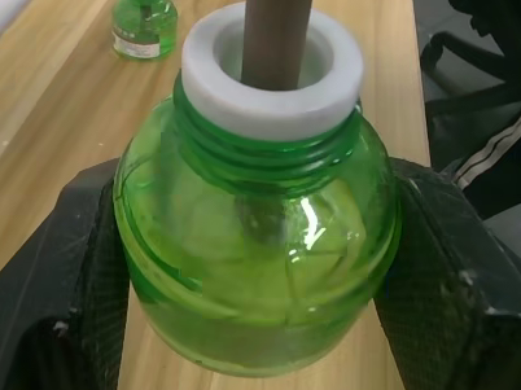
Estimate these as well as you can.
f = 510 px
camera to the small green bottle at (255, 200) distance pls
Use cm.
6.6 cm, roughly.

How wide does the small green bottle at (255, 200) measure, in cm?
It measures about 4.0 cm.

